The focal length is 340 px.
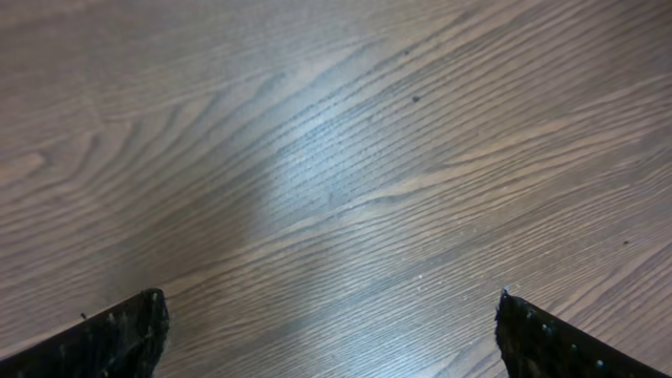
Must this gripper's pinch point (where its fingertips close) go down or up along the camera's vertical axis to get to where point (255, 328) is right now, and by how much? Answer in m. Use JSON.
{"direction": "down", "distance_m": 0.078}

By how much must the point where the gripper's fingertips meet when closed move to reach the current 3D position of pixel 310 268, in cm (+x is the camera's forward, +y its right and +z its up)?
(18.6, -2.2, -3.1)

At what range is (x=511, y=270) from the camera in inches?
12.42

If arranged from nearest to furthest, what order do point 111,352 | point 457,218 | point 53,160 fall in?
point 111,352 < point 53,160 < point 457,218

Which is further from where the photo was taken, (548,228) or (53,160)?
(548,228)

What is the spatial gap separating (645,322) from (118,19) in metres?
0.553

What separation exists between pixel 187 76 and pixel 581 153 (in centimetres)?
36.2

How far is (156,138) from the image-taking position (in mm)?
259

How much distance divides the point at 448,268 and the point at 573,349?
247mm

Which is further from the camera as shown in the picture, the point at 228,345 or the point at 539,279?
the point at 539,279

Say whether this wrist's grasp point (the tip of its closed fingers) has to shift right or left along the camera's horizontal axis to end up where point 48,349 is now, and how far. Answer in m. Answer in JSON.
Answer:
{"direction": "left", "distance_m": 0.051}

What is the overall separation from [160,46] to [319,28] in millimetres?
125

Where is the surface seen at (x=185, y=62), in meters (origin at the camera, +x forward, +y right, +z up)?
(0.262, -0.118, 0.099)

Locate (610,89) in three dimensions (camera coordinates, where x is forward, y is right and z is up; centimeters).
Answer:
(33.3, 26.9, 9.9)

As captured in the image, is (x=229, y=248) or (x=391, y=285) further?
(x=391, y=285)

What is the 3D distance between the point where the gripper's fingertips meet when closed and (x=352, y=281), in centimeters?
19.8

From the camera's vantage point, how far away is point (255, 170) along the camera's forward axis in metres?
0.273

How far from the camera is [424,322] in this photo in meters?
0.300

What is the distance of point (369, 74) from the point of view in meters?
0.289

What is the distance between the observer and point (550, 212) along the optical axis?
0.322 m

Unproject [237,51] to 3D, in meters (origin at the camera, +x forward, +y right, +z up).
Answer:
(0.269, -0.079, 0.109)

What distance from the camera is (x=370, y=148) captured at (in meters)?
0.290

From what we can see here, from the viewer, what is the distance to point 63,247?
248 mm

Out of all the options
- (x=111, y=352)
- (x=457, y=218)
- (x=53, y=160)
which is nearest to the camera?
(x=111, y=352)

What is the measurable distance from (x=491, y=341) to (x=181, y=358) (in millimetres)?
269

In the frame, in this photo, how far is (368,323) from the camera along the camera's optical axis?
0.291 meters

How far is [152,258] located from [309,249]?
0.394 feet
